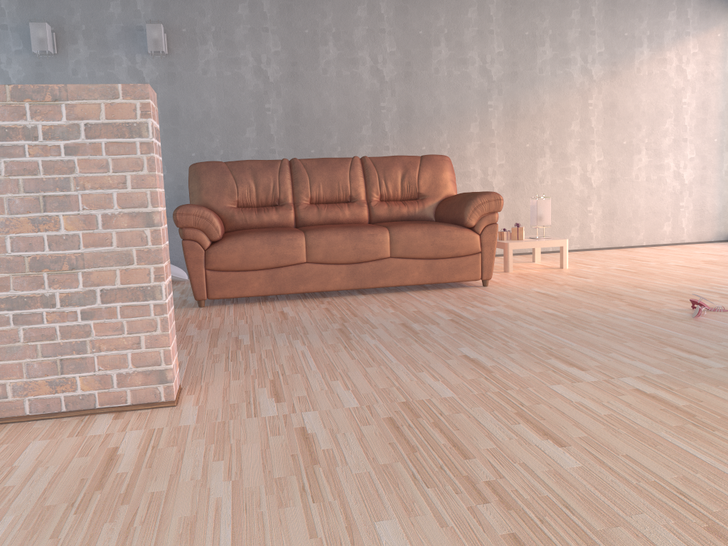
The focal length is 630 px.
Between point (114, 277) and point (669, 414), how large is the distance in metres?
1.77

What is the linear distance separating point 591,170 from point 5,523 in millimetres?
6000

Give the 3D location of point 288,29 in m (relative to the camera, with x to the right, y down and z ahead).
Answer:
(-0.67, -2.15, 5.56)

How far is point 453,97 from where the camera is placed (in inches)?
234

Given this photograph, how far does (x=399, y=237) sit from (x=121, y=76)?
2.94m

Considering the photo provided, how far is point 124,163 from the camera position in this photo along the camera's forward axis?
2.00m

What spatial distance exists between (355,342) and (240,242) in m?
1.39

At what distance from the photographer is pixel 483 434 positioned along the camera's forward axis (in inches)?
70.1

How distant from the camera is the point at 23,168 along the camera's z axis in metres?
1.95

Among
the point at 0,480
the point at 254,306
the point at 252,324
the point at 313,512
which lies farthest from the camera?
the point at 254,306

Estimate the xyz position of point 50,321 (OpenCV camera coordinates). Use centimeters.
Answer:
(-100, 16, 202)

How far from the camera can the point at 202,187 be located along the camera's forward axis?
4.60m

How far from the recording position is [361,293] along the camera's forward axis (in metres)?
4.29

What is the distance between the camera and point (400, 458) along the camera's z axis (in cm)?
164

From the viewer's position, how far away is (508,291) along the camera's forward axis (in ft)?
13.6

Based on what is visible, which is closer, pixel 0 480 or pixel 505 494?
pixel 505 494

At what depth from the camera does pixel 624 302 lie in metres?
3.61

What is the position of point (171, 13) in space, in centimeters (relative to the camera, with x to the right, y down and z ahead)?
(-163, -221, 536)

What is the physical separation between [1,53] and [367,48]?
3.05 m

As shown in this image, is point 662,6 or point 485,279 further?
point 662,6

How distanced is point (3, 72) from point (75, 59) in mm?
564

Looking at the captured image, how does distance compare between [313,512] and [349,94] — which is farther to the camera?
[349,94]

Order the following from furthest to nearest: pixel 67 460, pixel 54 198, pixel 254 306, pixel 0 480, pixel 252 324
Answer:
pixel 254 306, pixel 252 324, pixel 54 198, pixel 67 460, pixel 0 480
